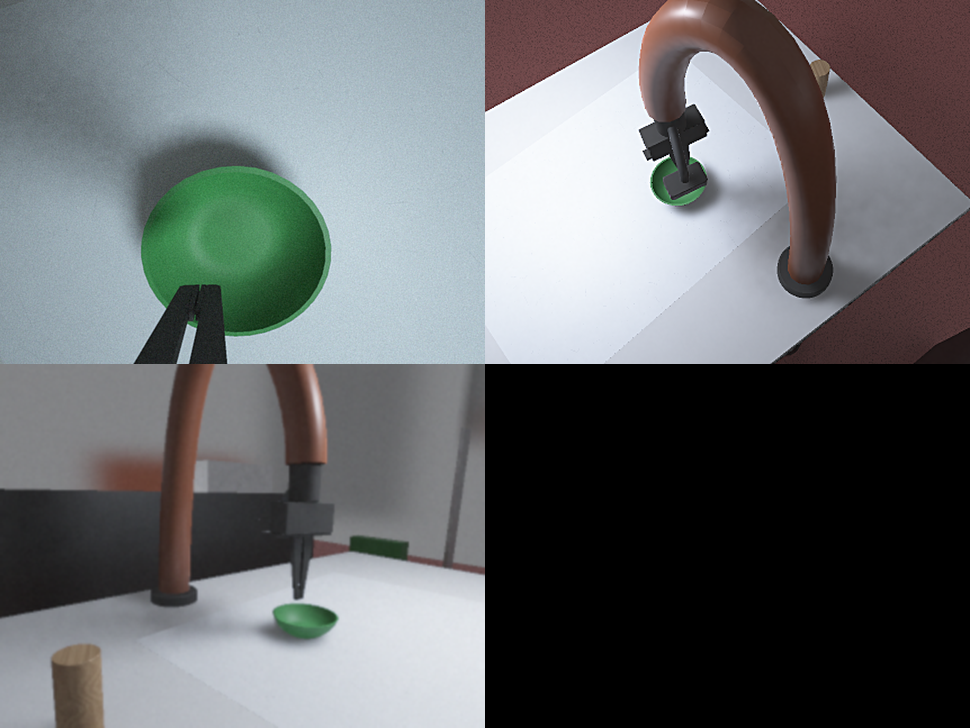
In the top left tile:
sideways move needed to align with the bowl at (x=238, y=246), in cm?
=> right by 1.6 centimeters
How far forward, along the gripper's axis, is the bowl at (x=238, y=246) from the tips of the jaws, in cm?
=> 5.1 centimeters
